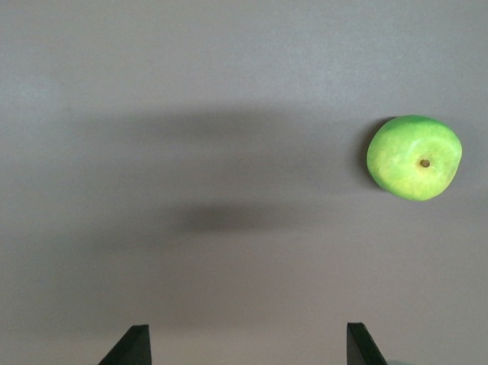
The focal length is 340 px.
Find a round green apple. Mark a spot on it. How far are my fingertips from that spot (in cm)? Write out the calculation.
Where the fingertips would meet: at (248, 330), depth ≈ 16.4 cm
Round green apple: at (415, 151), depth ≈ 29.4 cm
Forward = object depth - fingertip depth = 29.4 - 16.4 = 13.0 cm
Right of the fingertips ≈ 13.9 cm
Down from the fingertips ≈ -11.0 cm
Total distance = sqrt(forward^2 + right^2 + down^2) = sqrt(13.0^2 + 13.9^2 + (-11.0)^2) = 22.0 cm
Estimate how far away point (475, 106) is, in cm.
34.2
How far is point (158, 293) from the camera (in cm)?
41.6
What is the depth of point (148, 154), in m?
0.362
